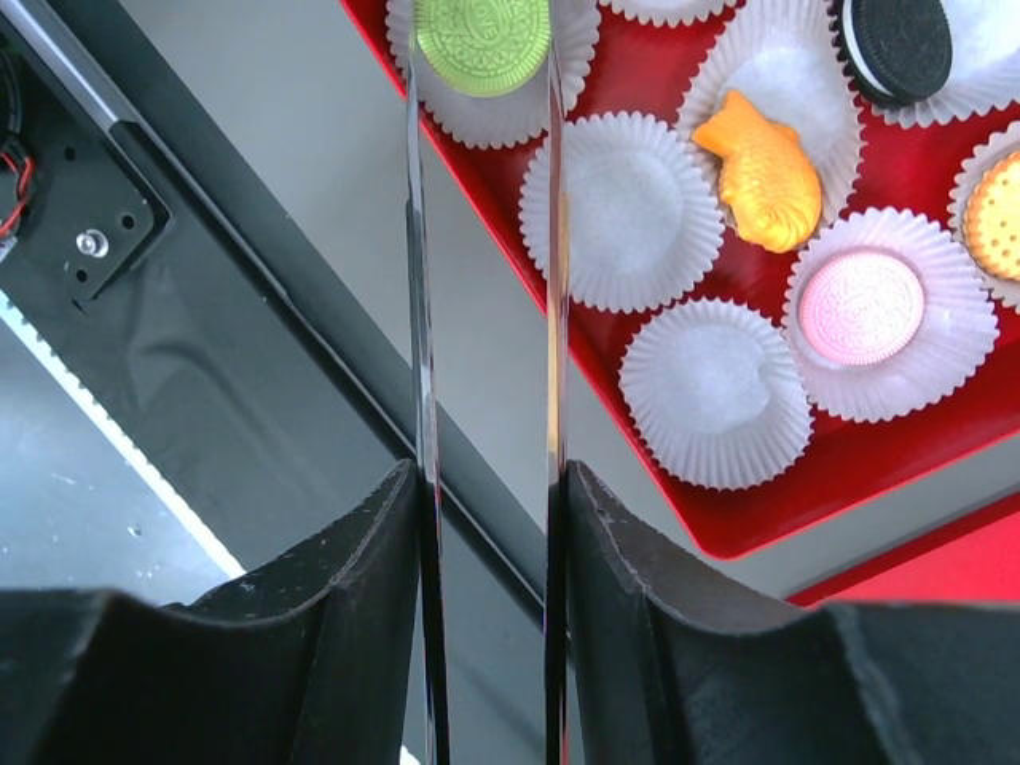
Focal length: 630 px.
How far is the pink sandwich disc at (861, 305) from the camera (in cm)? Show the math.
Physical size ~ 4.5 cm
Endpoints: (861, 252), (861, 365)
Apparent size = 365 - 252 = 113 px
Distance from the camera = focal length * physical size / apparent size = 630 * 4.5 / 113 = 25.1 cm
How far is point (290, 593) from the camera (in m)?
0.072
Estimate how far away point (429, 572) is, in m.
0.136
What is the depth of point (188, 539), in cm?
34.2
